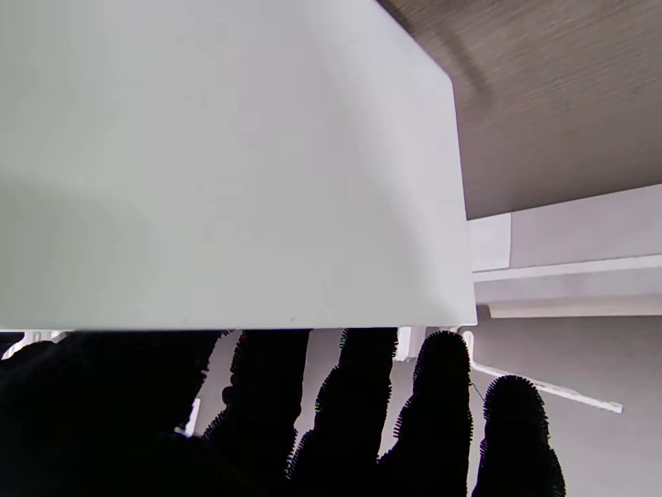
In camera coordinates, pixel (x=576, y=382) has a depth of 11 in.
Pixel (x=615, y=237) sits 12 in from the camera.
In this image, pixel (x=549, y=157) is behind pixel (x=572, y=103) by roughly 2 in.
